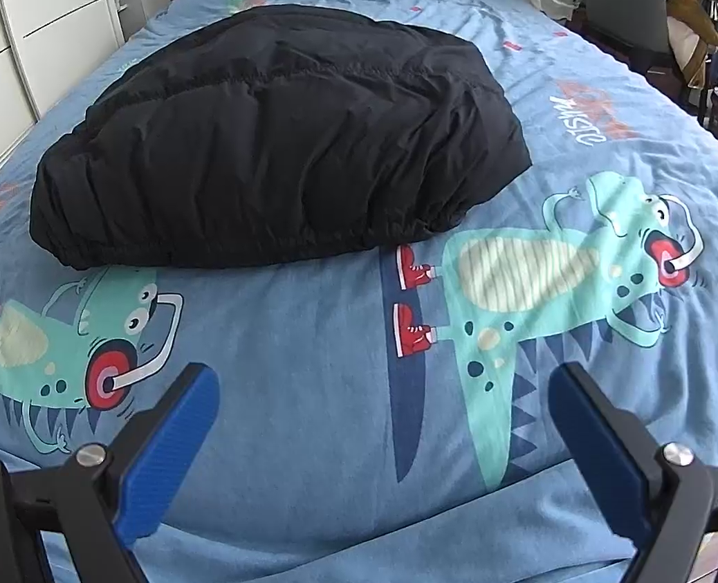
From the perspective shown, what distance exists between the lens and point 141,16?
5.235ft

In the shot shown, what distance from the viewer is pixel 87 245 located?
0.354m

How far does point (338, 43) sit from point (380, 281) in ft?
0.801

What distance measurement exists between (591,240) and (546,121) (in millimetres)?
242

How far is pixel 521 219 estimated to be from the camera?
0.382m

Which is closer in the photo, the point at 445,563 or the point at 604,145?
the point at 445,563

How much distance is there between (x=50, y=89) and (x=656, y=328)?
177.0 cm

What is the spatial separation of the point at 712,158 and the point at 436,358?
504mm

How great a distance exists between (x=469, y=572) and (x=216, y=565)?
0.591ft

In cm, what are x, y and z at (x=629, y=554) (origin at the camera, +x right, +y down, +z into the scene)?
(16.4, 17.3, 18.9)

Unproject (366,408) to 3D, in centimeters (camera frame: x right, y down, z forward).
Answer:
(0.5, 8.4, 29.9)

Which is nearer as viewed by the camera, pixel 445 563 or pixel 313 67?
pixel 445 563

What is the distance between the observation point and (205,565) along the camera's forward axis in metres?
0.256

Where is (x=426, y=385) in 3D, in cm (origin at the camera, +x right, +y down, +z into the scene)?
(4.8, 6.9, 30.2)

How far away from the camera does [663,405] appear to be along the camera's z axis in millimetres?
257

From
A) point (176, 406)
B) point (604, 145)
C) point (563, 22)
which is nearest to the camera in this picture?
point (176, 406)

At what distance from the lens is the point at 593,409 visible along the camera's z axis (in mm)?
84

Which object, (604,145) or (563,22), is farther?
(563,22)

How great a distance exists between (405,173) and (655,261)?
258 millimetres

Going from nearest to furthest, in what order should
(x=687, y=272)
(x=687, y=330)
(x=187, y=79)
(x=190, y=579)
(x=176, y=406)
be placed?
(x=176, y=406), (x=190, y=579), (x=687, y=330), (x=687, y=272), (x=187, y=79)

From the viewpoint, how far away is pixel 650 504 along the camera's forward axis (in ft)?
0.191

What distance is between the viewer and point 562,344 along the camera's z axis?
0.304 m

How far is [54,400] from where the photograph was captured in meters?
0.319
